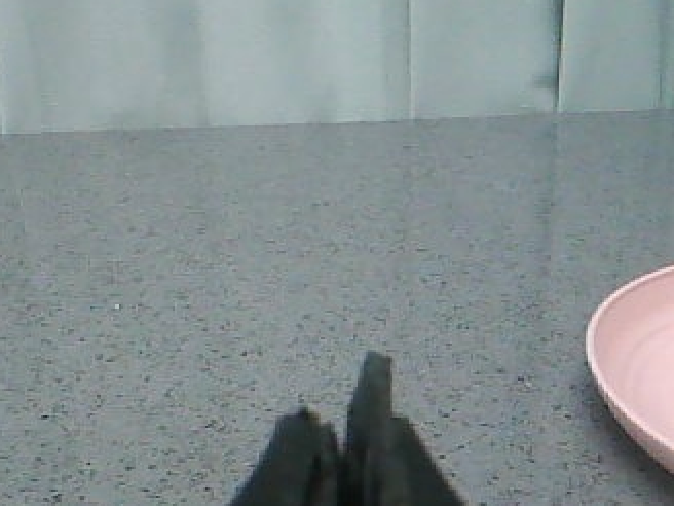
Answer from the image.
Q: Depth estimate for point 185,346, please.
A: ~45.3 cm
Q: How far is point 46,231 from me, looking through this camera?
A: ~58.7 cm
Q: From the camera, how far is point 490,435?
A: ~37.9 cm
Q: Say which is more distant from the camera: point 253,482 or point 448,270.
A: point 448,270
